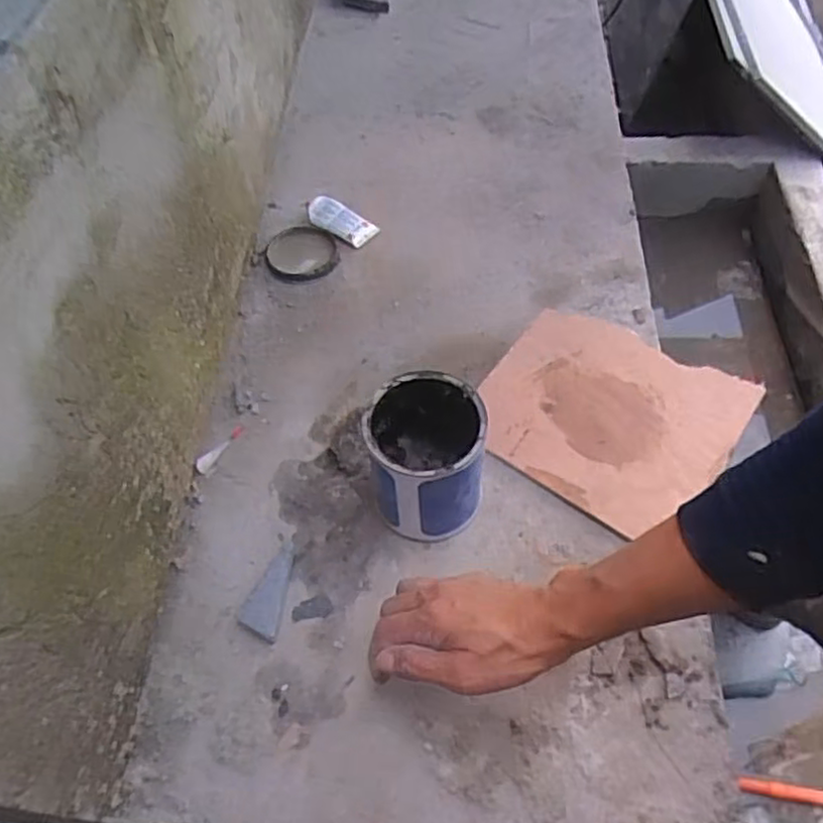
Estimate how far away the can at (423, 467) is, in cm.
61.1
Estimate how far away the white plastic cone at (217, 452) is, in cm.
69.0
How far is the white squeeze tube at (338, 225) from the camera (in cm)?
86.2
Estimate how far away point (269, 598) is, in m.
0.59
